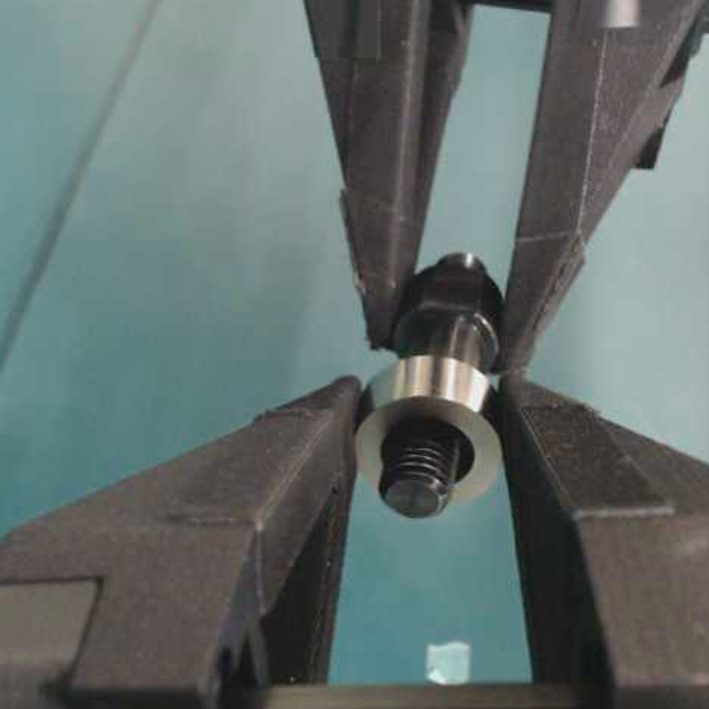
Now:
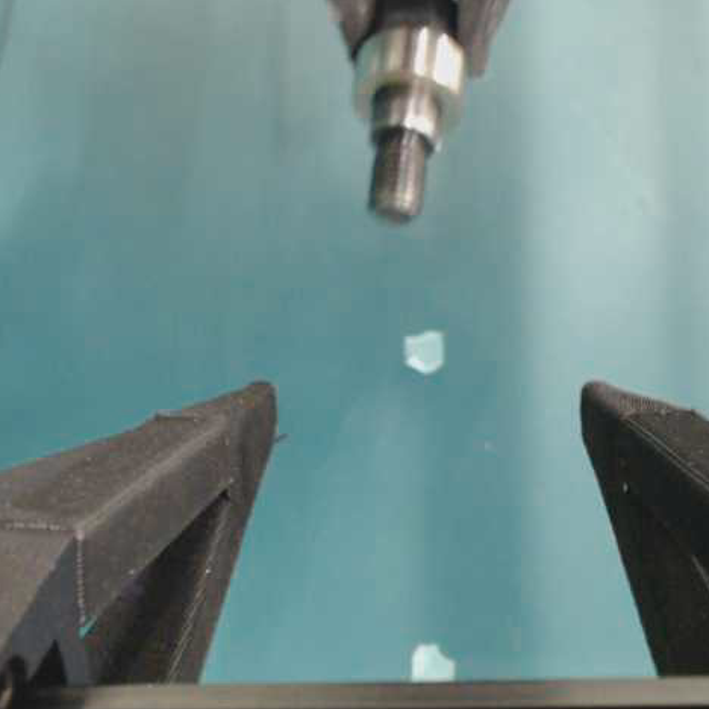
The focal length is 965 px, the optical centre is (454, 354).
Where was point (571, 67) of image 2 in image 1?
[618, 313]
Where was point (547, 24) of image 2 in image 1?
[593, 263]
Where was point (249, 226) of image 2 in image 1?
hidden
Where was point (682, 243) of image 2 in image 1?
out of view
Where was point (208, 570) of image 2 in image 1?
on the gripper
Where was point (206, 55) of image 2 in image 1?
[212, 260]
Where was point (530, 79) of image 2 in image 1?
[573, 322]
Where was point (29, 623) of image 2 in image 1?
on the gripper
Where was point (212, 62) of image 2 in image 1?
[218, 269]
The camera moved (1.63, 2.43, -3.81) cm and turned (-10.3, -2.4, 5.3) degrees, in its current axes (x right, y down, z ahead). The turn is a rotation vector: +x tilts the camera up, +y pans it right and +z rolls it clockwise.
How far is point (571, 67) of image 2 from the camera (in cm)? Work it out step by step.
Match in image 1: (618, 313)
Lens distortion: small
Corrected for the turn = (618, 313) rotated by (10.3, 2.4, -5.3) degrees = (652, 117)
Parallax in x = 652 - 571 = 81 px
Pixels from centre = 652 - 454 = 198 px
Depth = (focal length * move right - pixels from centre * move ahead) / parallax = (965 * 1.63 - 198 * (-3.81)) / 81 = (1572.95 - (-754.38)) / 81 = 2327.33 / 81 = 28.7 cm
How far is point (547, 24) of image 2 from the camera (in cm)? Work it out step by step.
Match in image 1: (593, 263)
Lens distortion: small
Corrected for the turn = (593, 263) rotated by (10.3, 2.4, -5.3) degrees = (623, 67)
Parallax in x = 623 - 547 = 76 px
Pixels from centre = 623 - 454 = 169 px
Depth = (focal length * move right - pixels from centre * move ahead) / parallax = (965 * 1.63 - 169 * (-3.81)) / 76 = (1572.95 - (-643.89)) / 76 = 2216.84 / 76 = 29.2 cm
